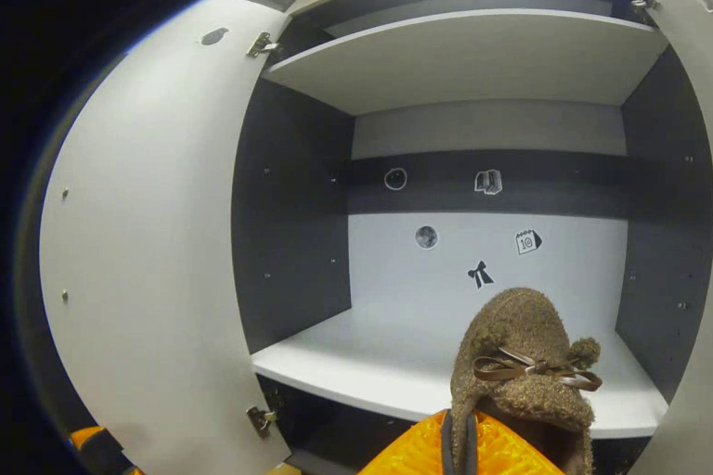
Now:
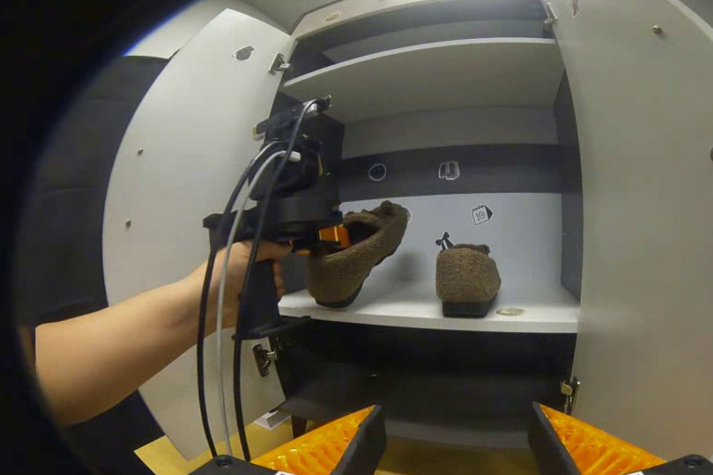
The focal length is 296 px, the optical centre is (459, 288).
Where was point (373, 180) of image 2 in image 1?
[390, 189]
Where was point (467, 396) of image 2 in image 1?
hidden
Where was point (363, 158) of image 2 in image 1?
[377, 160]
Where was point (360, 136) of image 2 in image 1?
[374, 132]
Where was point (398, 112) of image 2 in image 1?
[423, 103]
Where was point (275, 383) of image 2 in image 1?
[278, 441]
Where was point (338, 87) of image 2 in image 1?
[341, 69]
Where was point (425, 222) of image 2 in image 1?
[456, 247]
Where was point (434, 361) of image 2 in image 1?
hidden
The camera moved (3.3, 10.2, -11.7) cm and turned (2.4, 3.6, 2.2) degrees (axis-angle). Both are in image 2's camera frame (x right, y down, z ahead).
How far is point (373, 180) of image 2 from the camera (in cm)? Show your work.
In image 1: (390, 189)
Lens distortion: too large to triangulate
Estimated depth ≈ 60.2 cm
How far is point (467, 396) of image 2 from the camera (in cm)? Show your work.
In image 1: hidden, so can't triangulate
Estimated depth ≈ 46.7 cm
